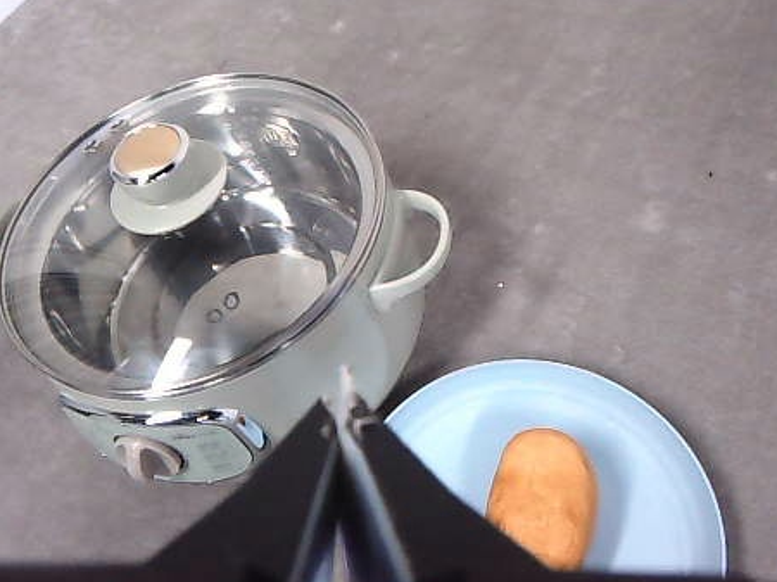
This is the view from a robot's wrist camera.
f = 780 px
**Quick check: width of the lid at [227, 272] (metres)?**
0.240 metres or so.

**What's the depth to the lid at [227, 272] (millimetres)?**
Roughly 594 millimetres from the viewpoint.

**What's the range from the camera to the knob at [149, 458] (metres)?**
Approximately 0.428 metres.

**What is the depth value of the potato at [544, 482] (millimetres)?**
Close to 399 millimetres.

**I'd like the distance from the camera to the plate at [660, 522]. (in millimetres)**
Roughly 423 millimetres.

